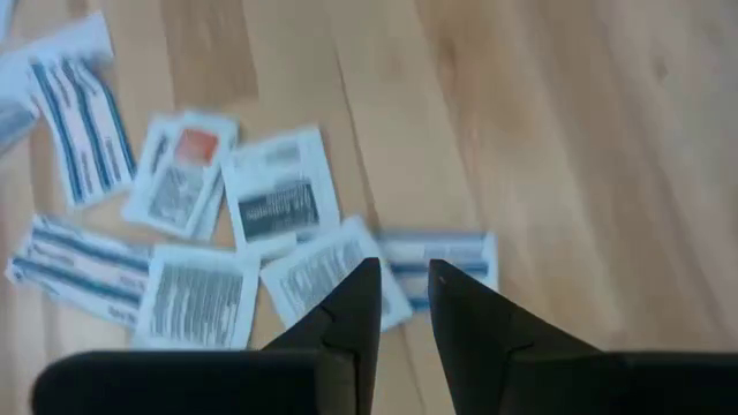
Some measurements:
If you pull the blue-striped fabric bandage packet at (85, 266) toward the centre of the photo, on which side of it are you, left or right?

Right.

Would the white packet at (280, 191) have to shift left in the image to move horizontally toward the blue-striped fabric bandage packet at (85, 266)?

Yes.

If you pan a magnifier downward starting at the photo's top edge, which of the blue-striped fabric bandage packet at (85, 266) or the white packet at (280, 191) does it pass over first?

The white packet.

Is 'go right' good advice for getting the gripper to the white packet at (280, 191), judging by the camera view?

No.

